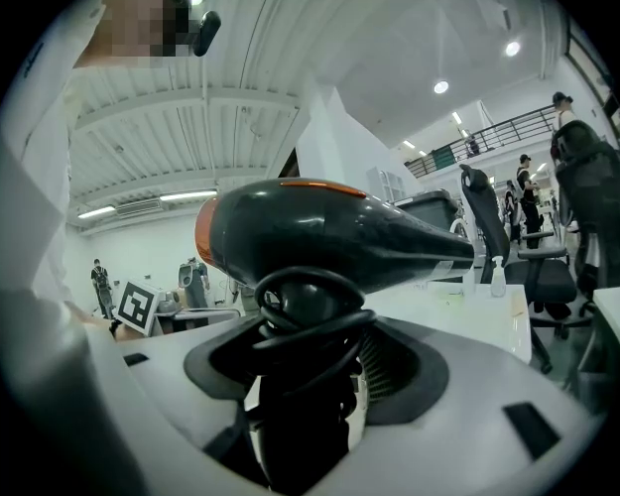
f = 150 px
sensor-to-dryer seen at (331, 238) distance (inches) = 3.1
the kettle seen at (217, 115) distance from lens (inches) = not in view
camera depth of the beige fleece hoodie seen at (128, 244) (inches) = not in the image
